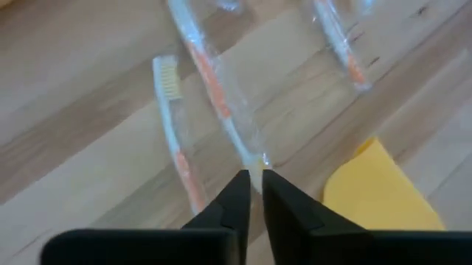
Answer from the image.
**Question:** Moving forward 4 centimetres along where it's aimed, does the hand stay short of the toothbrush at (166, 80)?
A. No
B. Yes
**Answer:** B

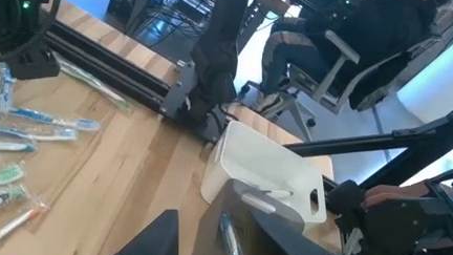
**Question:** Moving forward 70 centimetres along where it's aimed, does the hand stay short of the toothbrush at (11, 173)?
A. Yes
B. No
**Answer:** B

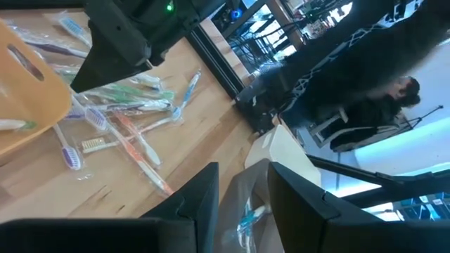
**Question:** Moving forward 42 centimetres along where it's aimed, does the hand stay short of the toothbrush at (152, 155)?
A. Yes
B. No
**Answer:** B

